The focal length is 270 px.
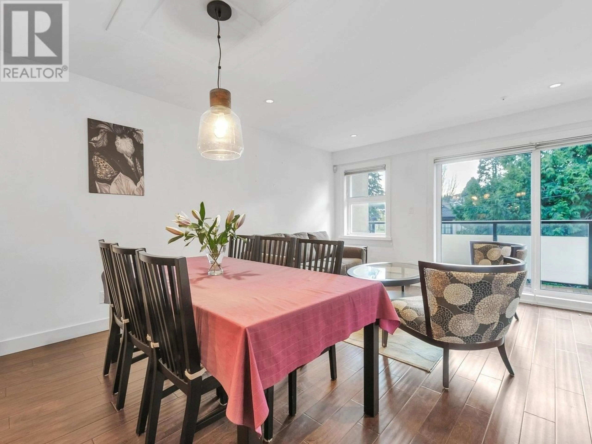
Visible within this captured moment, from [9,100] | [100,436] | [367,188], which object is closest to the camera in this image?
[100,436]

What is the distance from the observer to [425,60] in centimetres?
230

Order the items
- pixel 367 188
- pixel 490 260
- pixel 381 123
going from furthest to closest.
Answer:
pixel 367 188, pixel 381 123, pixel 490 260

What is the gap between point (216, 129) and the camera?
1782mm

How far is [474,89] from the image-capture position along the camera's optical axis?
9.35 feet

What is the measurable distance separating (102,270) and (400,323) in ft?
8.94

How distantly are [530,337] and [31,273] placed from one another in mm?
4522

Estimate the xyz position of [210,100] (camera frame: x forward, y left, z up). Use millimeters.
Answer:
(1732, 547, 783)

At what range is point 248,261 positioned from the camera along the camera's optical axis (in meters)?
2.34

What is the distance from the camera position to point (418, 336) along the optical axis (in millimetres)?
1872

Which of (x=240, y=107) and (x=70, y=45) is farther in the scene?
(x=240, y=107)

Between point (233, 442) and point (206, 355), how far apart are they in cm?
63

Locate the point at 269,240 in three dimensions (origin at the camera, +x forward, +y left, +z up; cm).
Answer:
(247, 24, -17)

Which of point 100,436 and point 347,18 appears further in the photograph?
point 347,18

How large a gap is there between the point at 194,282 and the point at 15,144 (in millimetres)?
2133

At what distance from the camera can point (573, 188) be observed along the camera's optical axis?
3.29 m

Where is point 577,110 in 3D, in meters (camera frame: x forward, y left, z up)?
(3.13, -3.28, 1.30)

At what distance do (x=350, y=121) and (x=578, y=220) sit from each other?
9.98ft

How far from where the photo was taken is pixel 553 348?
227 centimetres

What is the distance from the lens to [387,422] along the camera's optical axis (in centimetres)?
147

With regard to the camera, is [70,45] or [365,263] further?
[365,263]

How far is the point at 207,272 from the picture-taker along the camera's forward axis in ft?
6.15

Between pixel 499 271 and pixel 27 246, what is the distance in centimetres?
356
